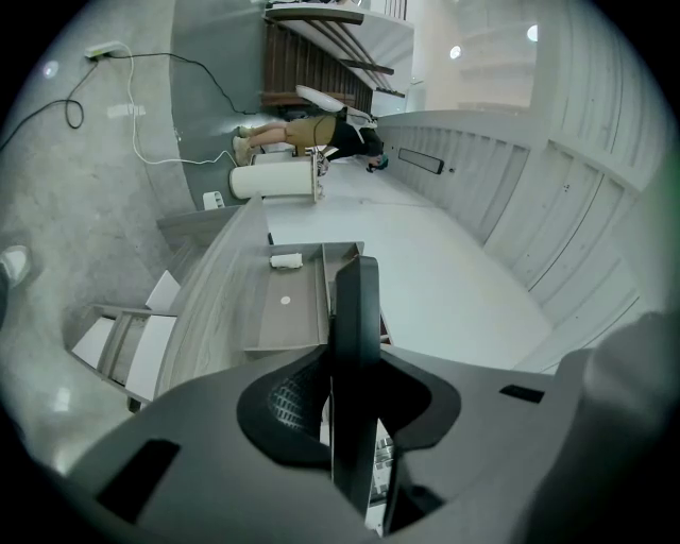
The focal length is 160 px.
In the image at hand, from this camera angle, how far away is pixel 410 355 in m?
0.084

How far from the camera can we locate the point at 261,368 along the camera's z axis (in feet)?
0.235

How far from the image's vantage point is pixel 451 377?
57mm

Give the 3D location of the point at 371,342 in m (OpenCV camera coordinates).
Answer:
(0.017, 0.042, 0.087)

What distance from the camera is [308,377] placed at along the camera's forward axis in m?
0.080

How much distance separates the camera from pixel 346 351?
9.0cm

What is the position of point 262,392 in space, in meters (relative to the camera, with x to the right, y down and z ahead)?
(-0.032, 0.051, 0.053)

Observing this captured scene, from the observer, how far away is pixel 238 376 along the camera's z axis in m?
0.062

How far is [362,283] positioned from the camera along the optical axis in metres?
0.095

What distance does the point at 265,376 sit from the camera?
6.5 cm

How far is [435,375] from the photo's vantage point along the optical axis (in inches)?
2.38

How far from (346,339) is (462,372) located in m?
0.064

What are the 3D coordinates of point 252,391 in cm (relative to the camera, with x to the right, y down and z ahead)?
(-3.7, 5.1, 5.3)
